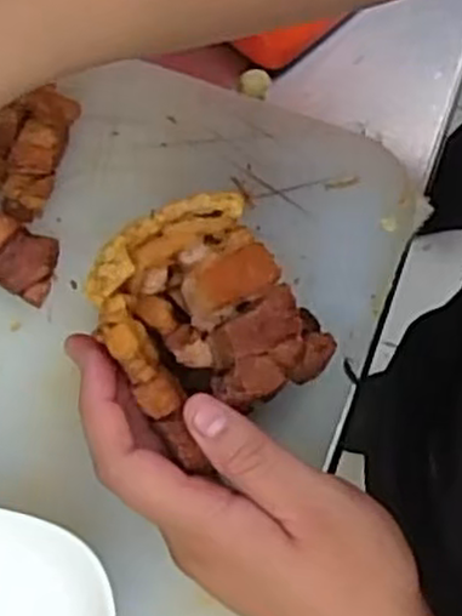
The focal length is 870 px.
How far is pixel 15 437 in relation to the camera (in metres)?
0.36

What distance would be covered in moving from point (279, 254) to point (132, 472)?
0.449 ft

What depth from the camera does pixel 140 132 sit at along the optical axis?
1.321 ft

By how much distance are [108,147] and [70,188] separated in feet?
0.08

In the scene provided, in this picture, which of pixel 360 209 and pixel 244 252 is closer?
pixel 244 252

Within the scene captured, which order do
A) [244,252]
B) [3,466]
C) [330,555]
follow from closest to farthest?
[330,555] < [244,252] < [3,466]

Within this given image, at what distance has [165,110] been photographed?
40.4 cm

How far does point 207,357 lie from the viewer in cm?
31.4

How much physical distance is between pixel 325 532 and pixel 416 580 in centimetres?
4.0

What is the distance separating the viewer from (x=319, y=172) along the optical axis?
1.295 ft

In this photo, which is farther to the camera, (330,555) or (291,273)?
(291,273)

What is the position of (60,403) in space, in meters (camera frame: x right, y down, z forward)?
(-0.072, 0.040, 0.367)

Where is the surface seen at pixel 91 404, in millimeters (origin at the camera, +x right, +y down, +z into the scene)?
(-48, 34, 300)

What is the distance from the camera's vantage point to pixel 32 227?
0.39m

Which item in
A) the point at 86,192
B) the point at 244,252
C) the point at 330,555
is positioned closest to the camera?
the point at 330,555

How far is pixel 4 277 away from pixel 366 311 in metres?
0.15

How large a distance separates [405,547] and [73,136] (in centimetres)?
23.3

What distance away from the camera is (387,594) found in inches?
10.96

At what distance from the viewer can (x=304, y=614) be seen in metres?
0.28

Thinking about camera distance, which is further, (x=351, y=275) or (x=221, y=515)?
(x=351, y=275)

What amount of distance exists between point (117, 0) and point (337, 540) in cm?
18.6

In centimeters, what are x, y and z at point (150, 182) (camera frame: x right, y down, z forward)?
(-3.6, -5.6, 39.8)

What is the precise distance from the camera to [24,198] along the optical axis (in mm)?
381
